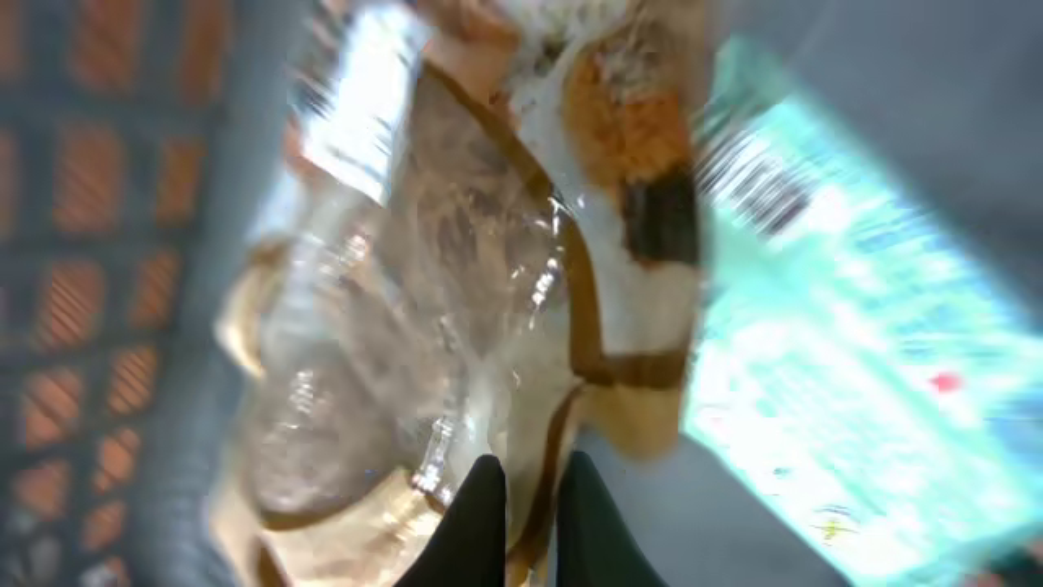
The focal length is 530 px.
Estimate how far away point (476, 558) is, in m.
0.06
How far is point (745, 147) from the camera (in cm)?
11.3
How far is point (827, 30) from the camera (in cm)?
12.2
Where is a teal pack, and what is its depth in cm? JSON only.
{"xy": [831, 341], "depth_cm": 11.8}
